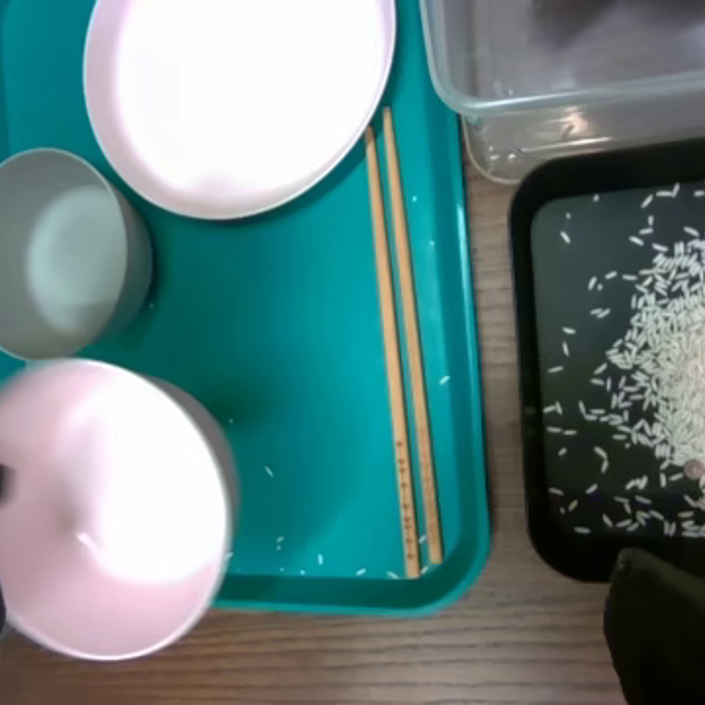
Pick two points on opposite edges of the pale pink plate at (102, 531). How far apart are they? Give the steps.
True size ≈ 11.6 cm
Opposite edges: (98, 363), (98, 658)
Size in pixels = 658 - 363 = 295 px
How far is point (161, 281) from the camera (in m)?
0.381
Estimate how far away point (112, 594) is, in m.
0.271
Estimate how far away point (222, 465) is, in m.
0.262
